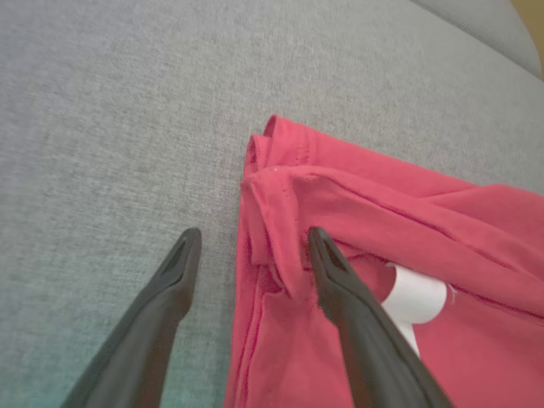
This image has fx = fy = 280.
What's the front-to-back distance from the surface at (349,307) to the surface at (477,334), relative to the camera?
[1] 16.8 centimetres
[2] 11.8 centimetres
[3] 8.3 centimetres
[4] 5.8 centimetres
4
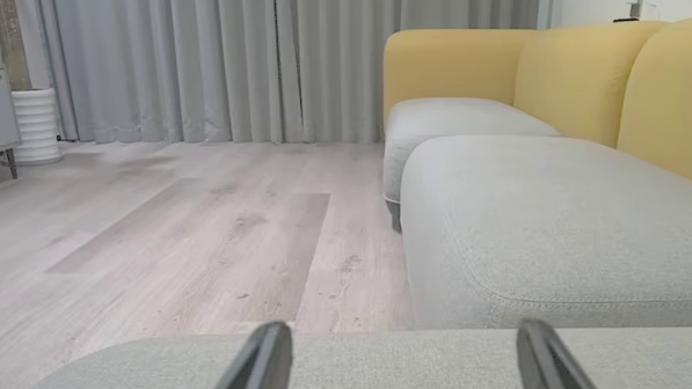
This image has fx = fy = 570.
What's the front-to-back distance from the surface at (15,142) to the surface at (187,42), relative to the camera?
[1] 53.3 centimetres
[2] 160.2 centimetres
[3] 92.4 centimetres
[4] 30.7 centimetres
3
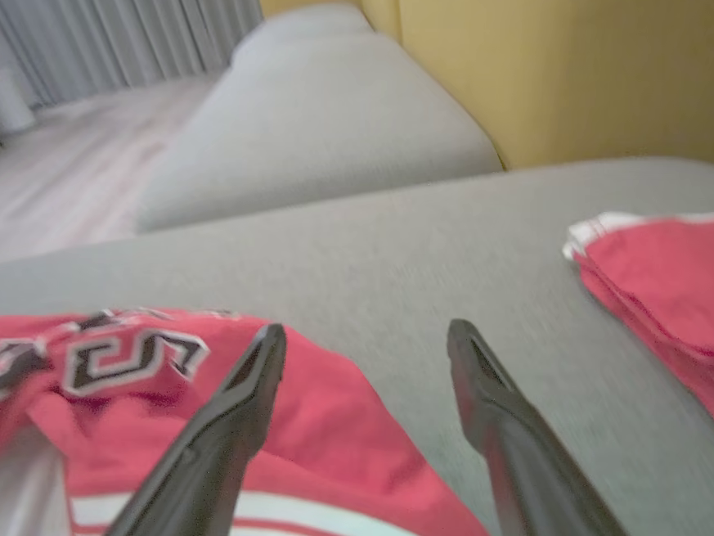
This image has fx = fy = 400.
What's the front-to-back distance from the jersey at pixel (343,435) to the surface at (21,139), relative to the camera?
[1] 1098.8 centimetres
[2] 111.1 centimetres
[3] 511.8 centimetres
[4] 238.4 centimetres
4
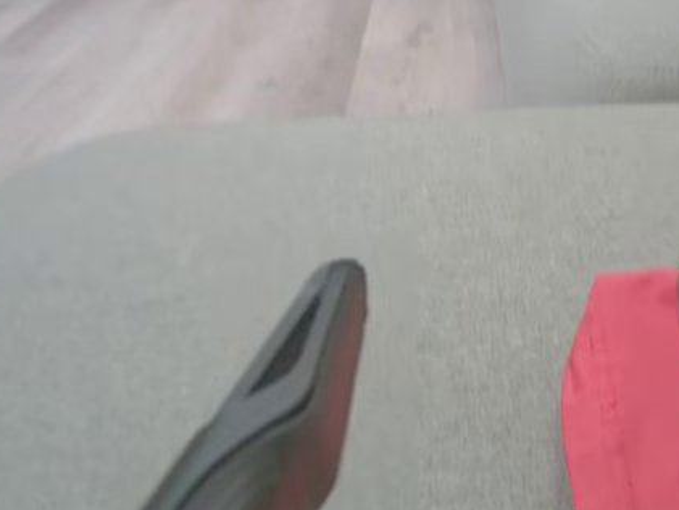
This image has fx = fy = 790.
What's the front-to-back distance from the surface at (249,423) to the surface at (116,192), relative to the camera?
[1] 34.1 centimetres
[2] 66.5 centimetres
1
